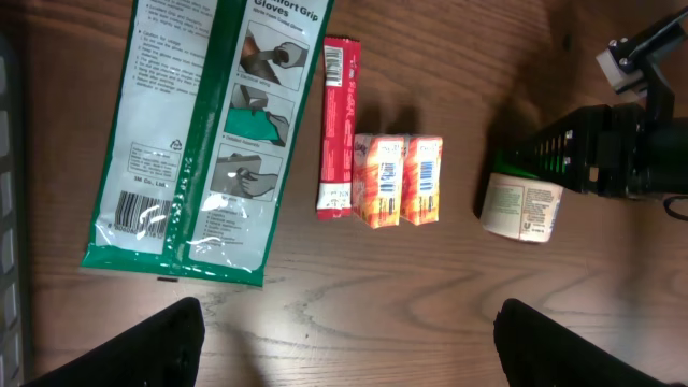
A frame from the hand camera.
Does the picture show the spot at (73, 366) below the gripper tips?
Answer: yes
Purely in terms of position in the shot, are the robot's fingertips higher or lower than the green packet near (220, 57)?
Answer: lower
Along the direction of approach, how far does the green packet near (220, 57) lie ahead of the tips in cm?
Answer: around 20.8 cm
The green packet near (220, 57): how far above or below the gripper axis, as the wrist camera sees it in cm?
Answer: 5.0 cm up
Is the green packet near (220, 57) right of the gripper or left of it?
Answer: left
